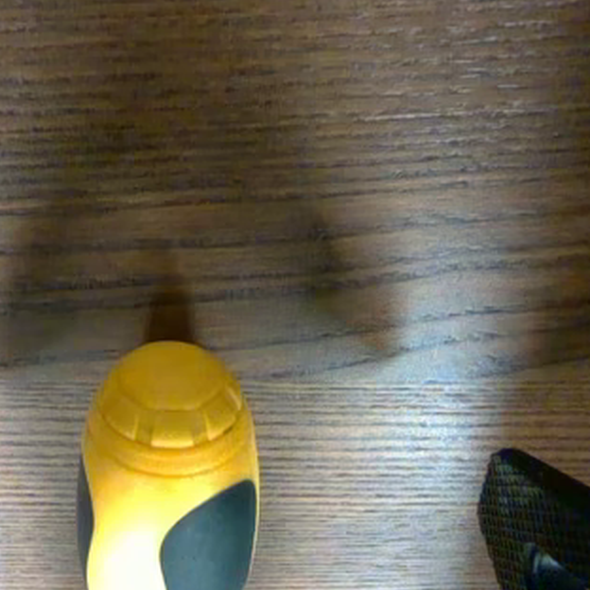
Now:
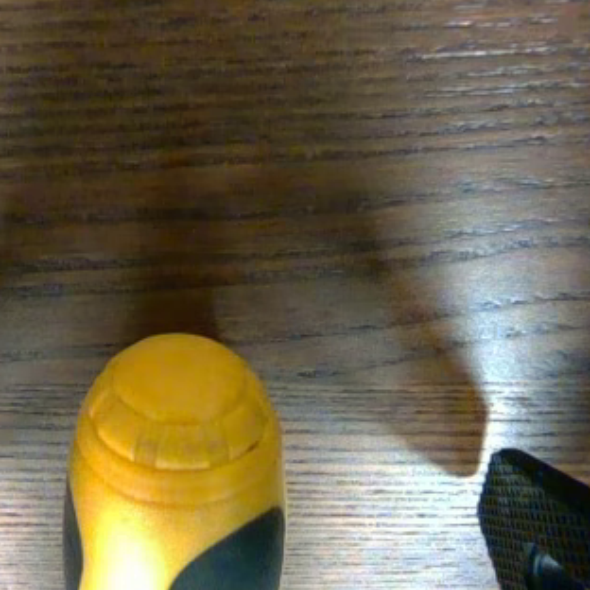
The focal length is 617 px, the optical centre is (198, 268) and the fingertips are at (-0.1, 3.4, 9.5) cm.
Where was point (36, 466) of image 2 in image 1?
[52, 452]
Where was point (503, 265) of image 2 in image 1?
[439, 284]
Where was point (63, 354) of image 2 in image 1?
[75, 358]
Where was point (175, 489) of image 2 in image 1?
[167, 462]
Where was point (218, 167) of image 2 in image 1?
[202, 205]
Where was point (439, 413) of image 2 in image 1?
[391, 407]
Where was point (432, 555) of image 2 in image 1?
[389, 530]
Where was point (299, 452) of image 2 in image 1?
[273, 441]
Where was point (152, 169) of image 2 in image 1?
[149, 207]
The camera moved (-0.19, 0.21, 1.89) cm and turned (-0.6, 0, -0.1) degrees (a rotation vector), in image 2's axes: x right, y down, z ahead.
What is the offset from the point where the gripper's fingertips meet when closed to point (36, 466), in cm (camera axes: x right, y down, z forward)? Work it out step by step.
In image 1: (52, 452)
Lens distortion: small
With the camera's turn undone = (52, 452) rotated by (0.6, 0, 0.1) degrees = (52, 445)
Disparity in y = 445 - 466 = -21 px
Pixels from centre = 445 - 268 = 177 px
Depth = (focal length * move down - pixels from centre * move ahead) / disparity = (617 * 0.21 - 177 * 1.89) / (-21) = (129.57 - 334.53) / (-21) = -204.96 / (-21) = 9.8 cm
Right of the camera = (x - centre x) * depth / focal length = (36 - 198) * 9.8 / 617 = -2.6 cm
Down from the camera = (y - centre y) * depth / focal length = (466 - 268) * 9.8 / 617 = 3.1 cm
From the fingertips = (right, down, depth) - fingertips = (-2.6, 3.1, 9.8) - (-0.1, 3.4, 9.5) = (-2.5, -0.3, 0.3) cm
Would closing now pinch that exact spot? maybe
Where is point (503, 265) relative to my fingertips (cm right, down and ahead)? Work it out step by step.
In image 1: (439, 284)
Lens distortion: small
With the camera's turn undone = (439, 284) rotated by (0.6, 0, 0.1) degrees = (439, 278)
Disparity in x = 439 - 503 = -64 px
Pixels from centre = 439 - 198 = 241 px
Depth = (focal length * move right - pixels from centre * move ahead) / disparity = (617 * (-0.19) - 241 * 1.89) / (-64) = (-117.23 - 455.49) / (-64) = -572.72 / (-64) = 8.9 cm
Right of the camera = (x - centre x) * depth / focal length = (503 - 198) * 8.9 / 617 = 4.4 cm
Down from the camera = (y - centre y) * depth / focal length = (265 - 268) * 8.9 / 617 = 0.0 cm
From the fingertips = (right, down, depth) - fingertips = (4.4, 0.0, 8.9) - (-0.1, 3.4, 9.5) = (4.5, -3.4, -0.6) cm
Would closing now pinch that exact spot? no
